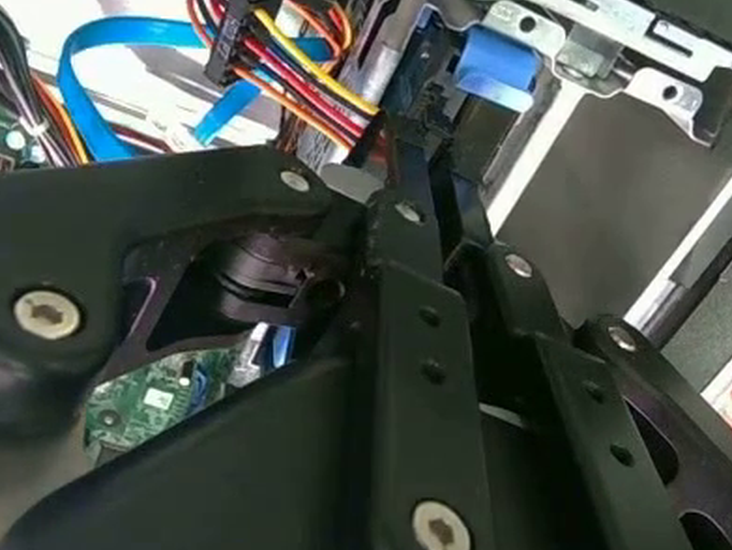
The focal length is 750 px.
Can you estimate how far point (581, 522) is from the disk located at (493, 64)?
Around 10.0cm, point to point.
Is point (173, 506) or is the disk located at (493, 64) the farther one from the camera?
The disk located at (493, 64) lies farther out.
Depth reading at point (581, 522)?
7.9cm from the camera.
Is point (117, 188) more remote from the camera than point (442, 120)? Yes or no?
No.
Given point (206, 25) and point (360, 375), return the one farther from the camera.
Point (206, 25) is further.
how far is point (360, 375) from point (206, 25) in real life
I'd say 10.5cm.
